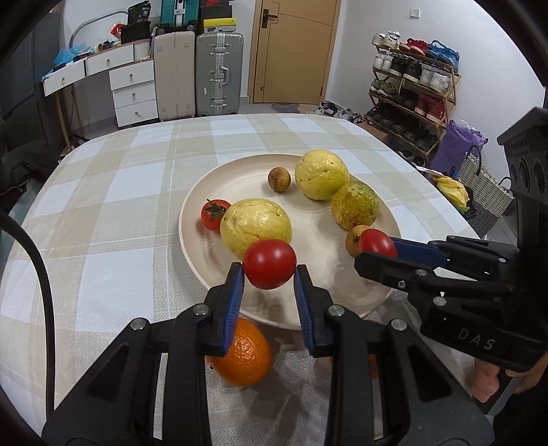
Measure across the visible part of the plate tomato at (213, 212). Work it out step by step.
True size ~ 3.1 cm
Edge pixels: (207, 228), (219, 199)
Size in the image = sqrt((219 - 207)**2 + (228 - 199)**2) = 31 px
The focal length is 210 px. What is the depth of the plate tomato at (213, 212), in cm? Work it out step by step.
Distance from the camera = focal length * true size / size in the image = 210 * 3.1 / 31 = 21.0 cm
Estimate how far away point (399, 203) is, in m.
0.300
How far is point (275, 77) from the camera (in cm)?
234.1
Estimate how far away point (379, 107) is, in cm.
177.8
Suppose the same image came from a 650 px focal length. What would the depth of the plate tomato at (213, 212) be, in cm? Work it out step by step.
Distance from the camera = focal length * true size / size in the image = 650 * 3.1 / 31 = 65.0 cm
